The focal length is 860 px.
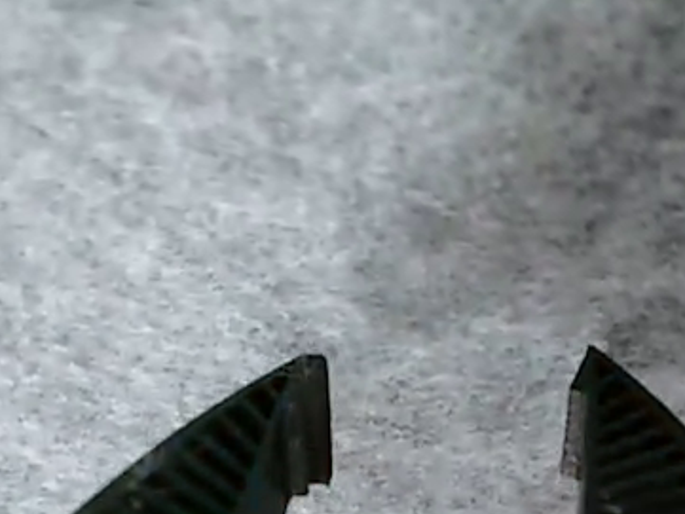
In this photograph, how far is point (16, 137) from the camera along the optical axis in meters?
0.113

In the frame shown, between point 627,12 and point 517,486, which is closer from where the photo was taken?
point 627,12

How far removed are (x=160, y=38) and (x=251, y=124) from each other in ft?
0.048

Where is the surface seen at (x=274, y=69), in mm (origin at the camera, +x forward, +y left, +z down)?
(100, 8, -22)

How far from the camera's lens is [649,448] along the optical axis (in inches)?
3.98

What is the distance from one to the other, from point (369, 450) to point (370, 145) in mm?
66

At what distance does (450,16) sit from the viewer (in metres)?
0.093

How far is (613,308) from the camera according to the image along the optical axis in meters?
0.119

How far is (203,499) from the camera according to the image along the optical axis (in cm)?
9.8

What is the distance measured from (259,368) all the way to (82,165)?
0.145ft

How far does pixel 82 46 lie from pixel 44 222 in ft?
0.104

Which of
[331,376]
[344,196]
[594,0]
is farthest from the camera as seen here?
[331,376]

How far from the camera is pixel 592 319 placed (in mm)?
121

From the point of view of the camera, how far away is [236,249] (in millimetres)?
122

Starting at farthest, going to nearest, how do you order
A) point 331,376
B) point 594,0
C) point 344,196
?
point 331,376
point 344,196
point 594,0

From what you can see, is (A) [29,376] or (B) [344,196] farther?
(A) [29,376]

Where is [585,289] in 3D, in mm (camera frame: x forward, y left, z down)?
(117, -33, 4)

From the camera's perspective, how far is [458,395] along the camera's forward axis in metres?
0.137

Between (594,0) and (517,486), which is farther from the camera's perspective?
(517,486)

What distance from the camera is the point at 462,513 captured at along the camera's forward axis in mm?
160

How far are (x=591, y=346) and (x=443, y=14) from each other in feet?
0.184

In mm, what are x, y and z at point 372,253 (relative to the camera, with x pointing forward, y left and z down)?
(118, -4, -1)
